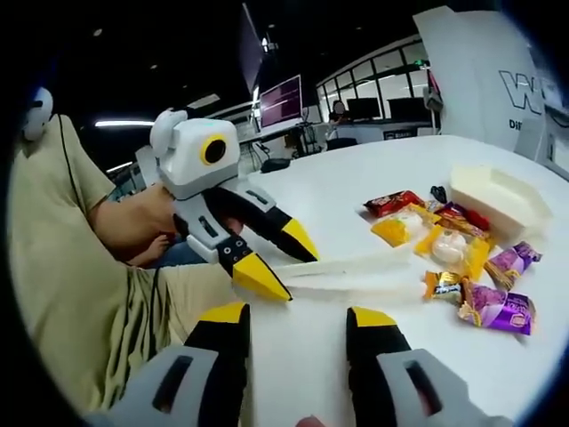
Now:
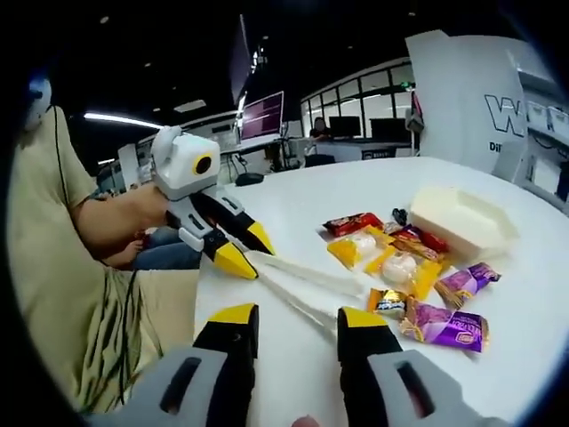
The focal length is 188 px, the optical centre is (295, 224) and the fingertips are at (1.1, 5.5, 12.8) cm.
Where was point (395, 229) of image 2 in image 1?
[438, 206]
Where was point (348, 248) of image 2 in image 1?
[395, 228]
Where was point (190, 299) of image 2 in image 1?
[224, 293]
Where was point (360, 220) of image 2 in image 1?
[402, 198]
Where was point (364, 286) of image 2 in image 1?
[418, 268]
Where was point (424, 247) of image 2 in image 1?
[470, 225]
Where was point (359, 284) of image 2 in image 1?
[413, 266]
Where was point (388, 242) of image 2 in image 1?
[434, 221]
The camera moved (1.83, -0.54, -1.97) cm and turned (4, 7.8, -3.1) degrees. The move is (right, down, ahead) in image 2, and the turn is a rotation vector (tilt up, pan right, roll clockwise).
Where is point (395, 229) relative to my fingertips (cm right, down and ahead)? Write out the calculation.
Match in image 1: (438, 206)
Lens distortion: too large to triangulate
Depth by eye ~ 23.4 cm
Right of the camera ~ 13.8 cm
Down from the camera ~ 0.7 cm
Offset = (right, down, depth) - fingertips = (13.8, 0.7, 23.4) - (1.1, 5.5, 12.8) = (12.7, -4.8, 10.6) cm
Would the fingertips close on that exact spot? no
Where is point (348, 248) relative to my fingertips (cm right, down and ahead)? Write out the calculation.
Match in image 1: (395, 228)
Lens distortion: too large to triangulate
Depth by eye ~ 20.3 cm
Right of the camera ~ 6.0 cm
Down from the camera ~ 2.7 cm
Offset = (right, down, depth) - fingertips = (6.0, 2.7, 20.3) - (1.1, 5.5, 12.8) = (4.9, -2.8, 7.5) cm
Would the fingertips close on that exact spot? no
